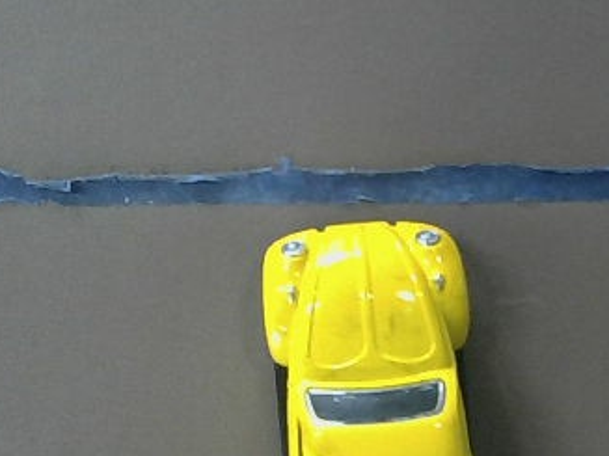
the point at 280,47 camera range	0.219m
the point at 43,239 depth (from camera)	0.222m
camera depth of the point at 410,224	0.211m
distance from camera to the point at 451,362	0.195m
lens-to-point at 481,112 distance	0.219m
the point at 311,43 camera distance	0.219m
